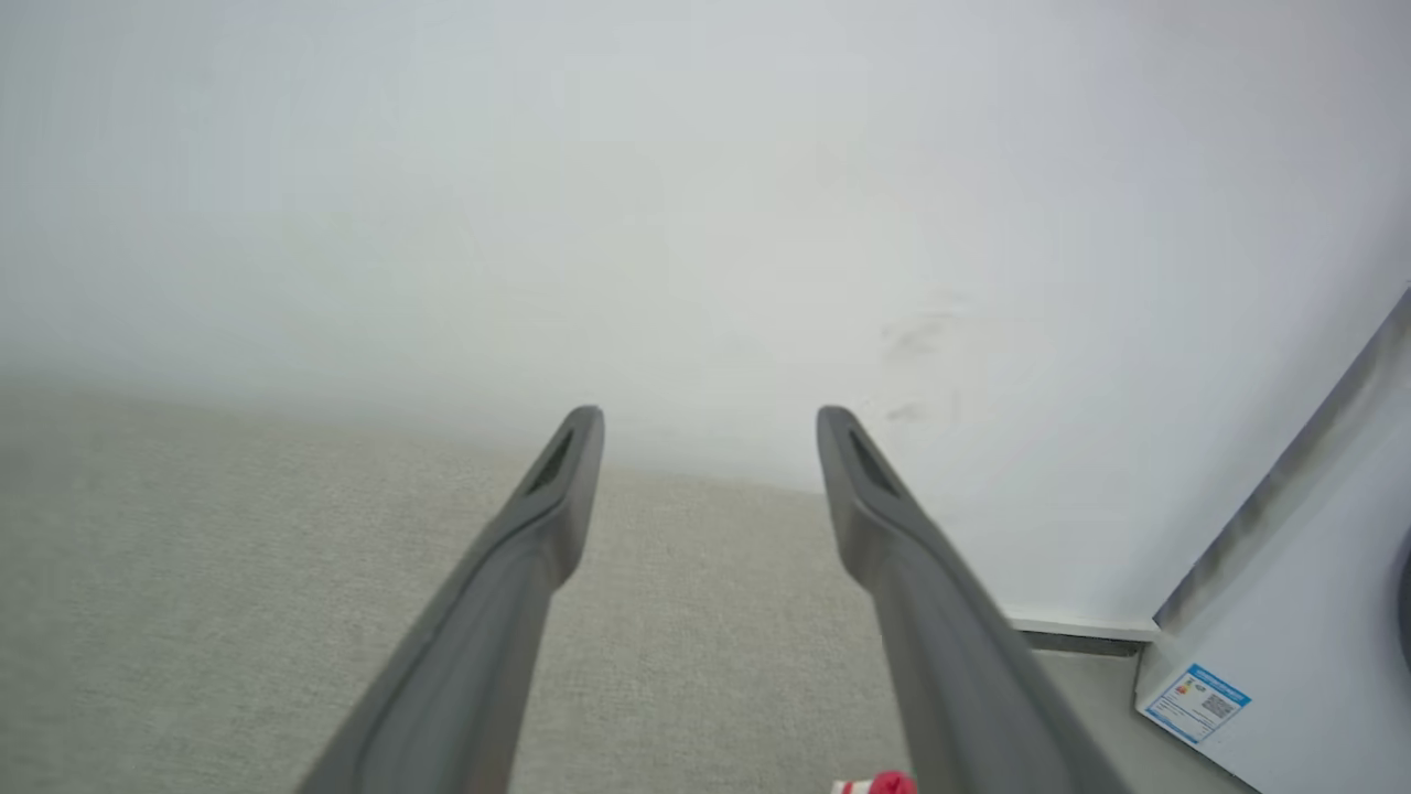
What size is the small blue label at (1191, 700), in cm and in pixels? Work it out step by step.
Physical size: about 8.7 cm
Edges: (1175, 682), (1216, 730)
Size in the image = sqrt((1216 - 1175)^2 + (730 - 682)^2) = 63 px
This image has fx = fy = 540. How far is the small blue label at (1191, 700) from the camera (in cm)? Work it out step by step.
Depth = focal length * physical size / size in the image = 540 * 8.7 / 63 = 74.6 cm
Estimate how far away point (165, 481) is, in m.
0.350
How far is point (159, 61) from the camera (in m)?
0.460
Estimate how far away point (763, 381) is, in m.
0.612
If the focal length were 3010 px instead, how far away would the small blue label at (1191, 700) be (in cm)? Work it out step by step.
Depth = focal length * physical size / size in the image = 3010 * 8.7 / 63 = 415.7 cm
